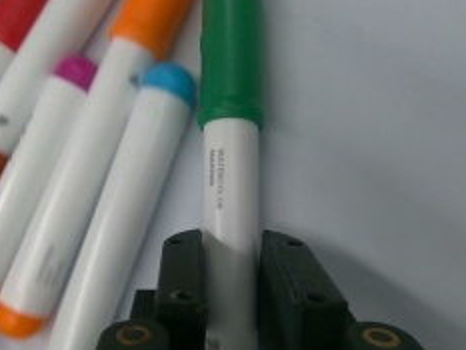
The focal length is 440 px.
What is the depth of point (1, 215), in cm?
13.1
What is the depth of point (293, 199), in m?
0.115
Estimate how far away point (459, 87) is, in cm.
10.6
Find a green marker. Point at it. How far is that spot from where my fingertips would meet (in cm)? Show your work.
Where the fingertips would meet: pixel (221, 259), depth ≈ 11.2 cm
Green marker: pixel (231, 89), depth ≈ 9.8 cm
Forward = object depth - fingertip depth = 9.8 - 11.2 = -1.4 cm
Right of the fingertips ≈ 0.1 cm
Down from the fingertips ≈ -3.9 cm
Straight-line distance = √(forward² + right² + down²) = √((-1.4)² + 0.1² + (-3.9)²) = 4.1 cm
